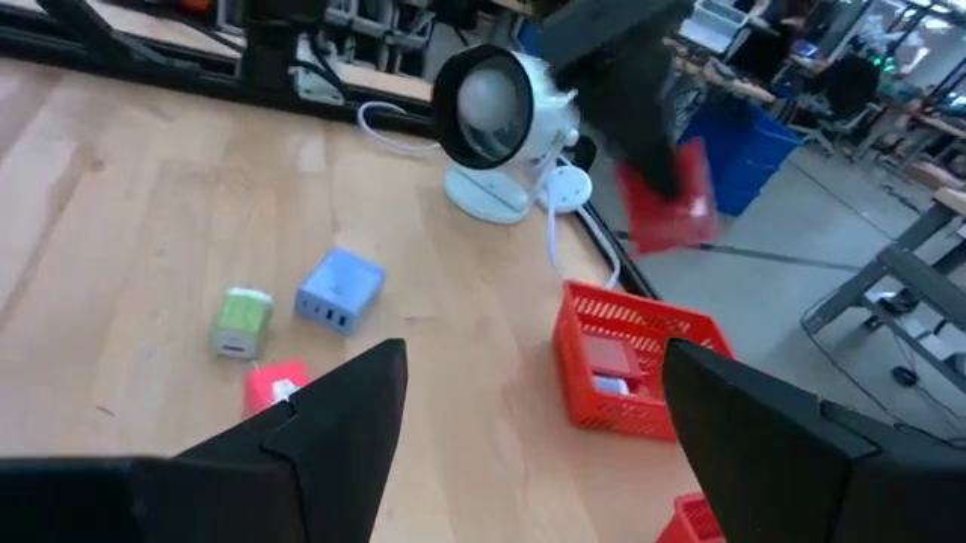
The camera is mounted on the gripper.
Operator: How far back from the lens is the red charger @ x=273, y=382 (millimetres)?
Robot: 263 millimetres.
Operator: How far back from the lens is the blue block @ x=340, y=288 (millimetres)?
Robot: 340 millimetres.
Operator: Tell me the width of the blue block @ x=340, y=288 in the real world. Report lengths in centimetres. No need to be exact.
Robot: 4 centimetres.
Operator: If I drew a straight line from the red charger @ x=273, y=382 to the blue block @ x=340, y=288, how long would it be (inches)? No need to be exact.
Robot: 4 inches.
